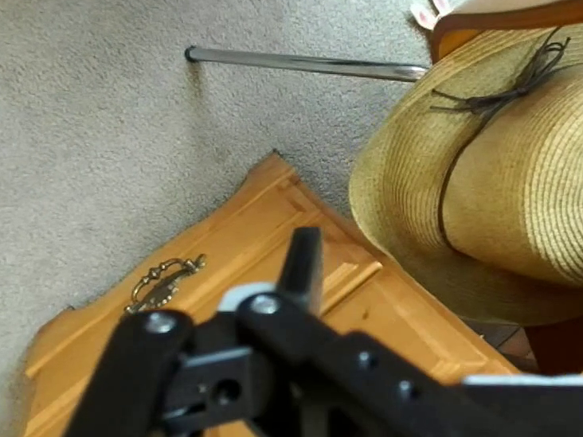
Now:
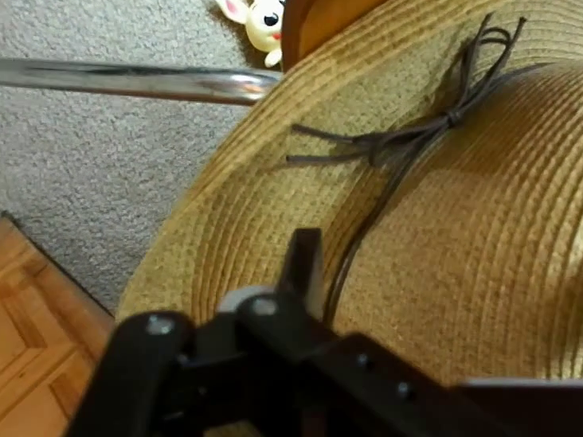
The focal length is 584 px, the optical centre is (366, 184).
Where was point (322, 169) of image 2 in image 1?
[449, 114]
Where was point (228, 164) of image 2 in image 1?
[402, 107]
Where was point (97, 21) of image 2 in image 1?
[336, 29]
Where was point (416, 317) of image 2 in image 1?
[479, 180]
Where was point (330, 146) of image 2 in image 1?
[455, 103]
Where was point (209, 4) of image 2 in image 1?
[408, 16]
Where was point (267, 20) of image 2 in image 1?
hidden
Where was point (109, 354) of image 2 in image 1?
on the gripper
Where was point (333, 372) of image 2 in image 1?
on the gripper
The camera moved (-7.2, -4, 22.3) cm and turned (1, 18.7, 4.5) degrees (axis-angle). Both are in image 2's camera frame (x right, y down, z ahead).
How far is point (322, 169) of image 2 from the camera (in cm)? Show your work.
Same point in image 1: (449, 114)
Lens distortion: small
Without the rotation = (449, 114) rotated by (-1, -18.7, -4.5) degrees = (251, 125)
Parallax in x = 251 - 322 = -71 px
Pixels from centre = 251 - 366 = -115 px
Depth = (focal length * move right - pixels from centre * move ahead) / parallax = (584 * (-7.2) - (-115) * 22.3) / (-71) = (-4204.8 - (-2564.5)) / (-71) = -1640.3 / (-71) = 23.1 cm
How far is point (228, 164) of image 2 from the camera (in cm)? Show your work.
Same point in image 1: (402, 107)
Lens distortion: small
Without the rotation = (402, 107) rotated by (-1, -18.7, -4.5) degrees = (202, 120)
Parallax in y = 120 - 164 = -44 px
Pixels from centre = 120 - 184 = -64 px
Depth = (focal length * move down - pixels from centre * move ahead) / parallax = (584 * (-4) - (-64) * 22.3) / (-44) = (-2336 - (-1427.2)) / (-44) = -908.8 / (-44) = 20.7 cm
